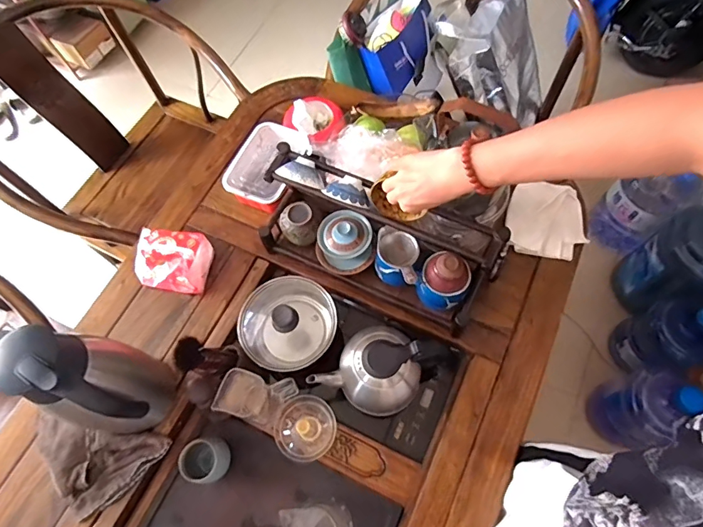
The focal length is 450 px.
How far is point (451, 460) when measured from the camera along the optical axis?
712 millimetres

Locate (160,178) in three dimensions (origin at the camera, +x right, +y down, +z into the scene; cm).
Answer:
(-60.0, -26.6, 140.6)

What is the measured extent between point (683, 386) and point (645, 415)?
136 mm

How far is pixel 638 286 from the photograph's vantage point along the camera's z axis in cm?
148.6

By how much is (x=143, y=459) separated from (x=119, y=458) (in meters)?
0.044

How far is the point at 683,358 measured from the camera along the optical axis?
1239 millimetres

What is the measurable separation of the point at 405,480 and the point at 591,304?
3.868ft

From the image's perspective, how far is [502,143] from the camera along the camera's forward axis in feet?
1.559

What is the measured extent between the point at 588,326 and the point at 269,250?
1.229m

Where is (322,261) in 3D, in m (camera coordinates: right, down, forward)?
(-0.052, -0.003, 0.819)

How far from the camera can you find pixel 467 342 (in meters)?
0.791

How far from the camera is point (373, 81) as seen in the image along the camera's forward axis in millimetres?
1151

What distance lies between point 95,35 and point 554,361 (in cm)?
238.5

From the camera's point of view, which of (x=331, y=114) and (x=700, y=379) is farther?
(x=700, y=379)

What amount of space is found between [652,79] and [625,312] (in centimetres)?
126.3

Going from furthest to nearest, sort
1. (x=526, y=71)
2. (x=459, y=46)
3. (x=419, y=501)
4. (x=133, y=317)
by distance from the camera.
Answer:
(x=526, y=71), (x=459, y=46), (x=133, y=317), (x=419, y=501)

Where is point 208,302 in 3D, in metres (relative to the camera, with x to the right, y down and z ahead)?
(-0.270, 0.074, 0.846)

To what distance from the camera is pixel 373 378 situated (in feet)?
2.230

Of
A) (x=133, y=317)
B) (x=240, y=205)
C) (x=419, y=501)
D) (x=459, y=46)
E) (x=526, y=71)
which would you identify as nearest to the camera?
(x=419, y=501)

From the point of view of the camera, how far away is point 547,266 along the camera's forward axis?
85.0cm

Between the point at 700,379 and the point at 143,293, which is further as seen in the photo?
the point at 700,379

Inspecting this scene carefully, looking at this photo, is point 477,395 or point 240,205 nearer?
point 477,395

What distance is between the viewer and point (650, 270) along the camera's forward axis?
1.419 meters
